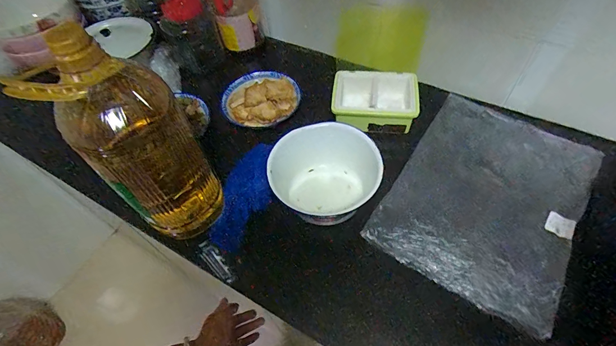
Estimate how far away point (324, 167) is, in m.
0.540
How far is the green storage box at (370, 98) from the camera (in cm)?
68.5
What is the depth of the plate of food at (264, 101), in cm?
73.5
